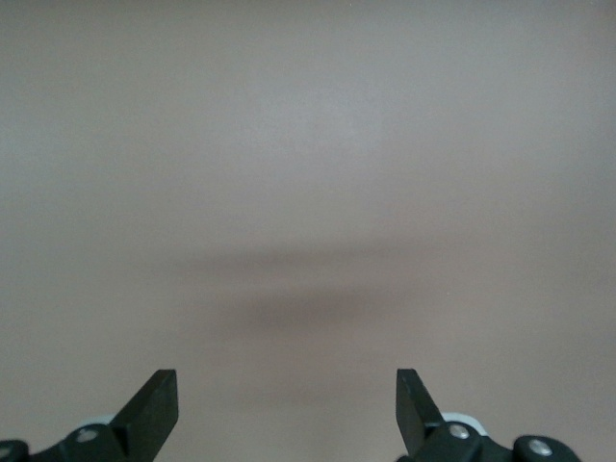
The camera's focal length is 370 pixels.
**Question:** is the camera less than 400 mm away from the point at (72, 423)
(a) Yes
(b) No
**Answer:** b

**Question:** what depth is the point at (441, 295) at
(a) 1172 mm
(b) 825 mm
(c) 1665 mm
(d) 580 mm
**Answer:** d

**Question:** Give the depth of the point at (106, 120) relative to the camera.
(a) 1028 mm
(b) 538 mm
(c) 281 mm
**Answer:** b

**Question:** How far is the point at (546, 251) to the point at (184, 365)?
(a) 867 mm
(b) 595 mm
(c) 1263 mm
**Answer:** b

